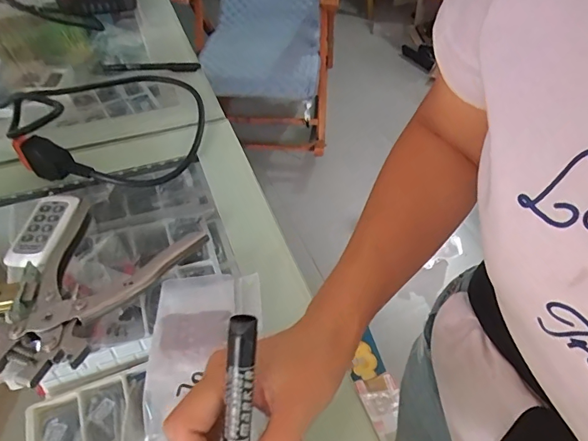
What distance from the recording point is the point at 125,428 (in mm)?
472

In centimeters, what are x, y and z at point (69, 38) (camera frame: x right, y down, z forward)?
(-54.9, -44.9, 113.7)

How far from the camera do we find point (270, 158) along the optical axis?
72.60 inches

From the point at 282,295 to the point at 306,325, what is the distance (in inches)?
4.46

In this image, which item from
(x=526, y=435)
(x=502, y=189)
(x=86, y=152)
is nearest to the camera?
(x=502, y=189)

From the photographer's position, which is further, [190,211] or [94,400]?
[190,211]

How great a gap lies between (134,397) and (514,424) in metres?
0.387

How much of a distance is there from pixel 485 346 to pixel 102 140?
0.483m

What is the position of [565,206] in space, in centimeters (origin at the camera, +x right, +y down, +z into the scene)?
(11.7, -0.6, 18.4)

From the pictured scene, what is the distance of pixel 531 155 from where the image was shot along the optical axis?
0.628ft

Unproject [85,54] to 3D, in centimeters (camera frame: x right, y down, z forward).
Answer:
(-52.9, -42.3, 117.7)

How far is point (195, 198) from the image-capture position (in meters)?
0.643

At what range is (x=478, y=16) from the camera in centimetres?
25.1

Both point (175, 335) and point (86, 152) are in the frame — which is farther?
point (86, 152)

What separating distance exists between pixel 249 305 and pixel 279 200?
1491mm

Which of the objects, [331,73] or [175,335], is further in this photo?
[331,73]

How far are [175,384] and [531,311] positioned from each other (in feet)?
0.845

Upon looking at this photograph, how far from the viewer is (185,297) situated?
1.291 feet

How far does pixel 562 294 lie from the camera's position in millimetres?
191

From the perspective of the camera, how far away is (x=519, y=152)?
196mm

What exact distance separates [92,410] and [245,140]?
1446mm

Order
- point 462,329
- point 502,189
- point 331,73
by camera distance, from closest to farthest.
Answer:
point 502,189 → point 462,329 → point 331,73

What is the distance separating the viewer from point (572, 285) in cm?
18.6
